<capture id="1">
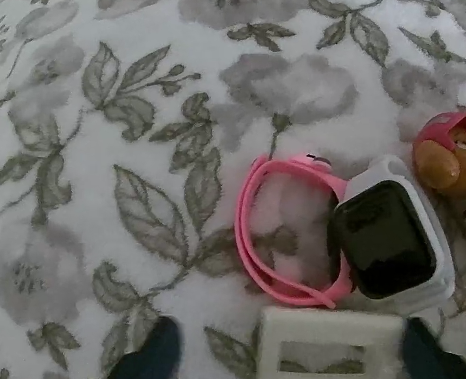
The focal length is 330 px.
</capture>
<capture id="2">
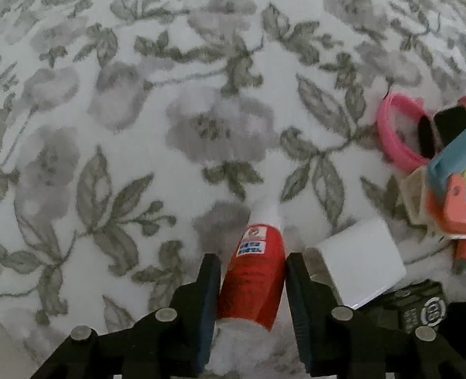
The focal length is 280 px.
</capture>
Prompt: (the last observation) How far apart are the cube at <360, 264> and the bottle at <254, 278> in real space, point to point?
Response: 0.062 m

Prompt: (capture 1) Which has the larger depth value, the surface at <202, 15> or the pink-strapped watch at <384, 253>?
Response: the surface at <202, 15>

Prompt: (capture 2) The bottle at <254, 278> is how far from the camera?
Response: 0.104 m

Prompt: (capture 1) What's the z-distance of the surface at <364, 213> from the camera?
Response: 0.106 m

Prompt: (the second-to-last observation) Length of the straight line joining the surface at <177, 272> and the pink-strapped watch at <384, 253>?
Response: 0.087 m

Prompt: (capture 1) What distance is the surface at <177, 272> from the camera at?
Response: 0.142 m

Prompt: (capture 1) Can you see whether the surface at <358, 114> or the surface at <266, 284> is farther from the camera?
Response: the surface at <358, 114>

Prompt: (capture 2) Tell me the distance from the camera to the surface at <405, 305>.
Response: 0.125 m

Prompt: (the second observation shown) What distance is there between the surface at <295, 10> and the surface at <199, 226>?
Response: 0.211 m

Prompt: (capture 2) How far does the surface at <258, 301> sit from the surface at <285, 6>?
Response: 0.248 m

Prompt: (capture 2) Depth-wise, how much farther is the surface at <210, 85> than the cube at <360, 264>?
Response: 0.060 m

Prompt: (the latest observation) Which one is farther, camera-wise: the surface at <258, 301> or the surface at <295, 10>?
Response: the surface at <295, 10>

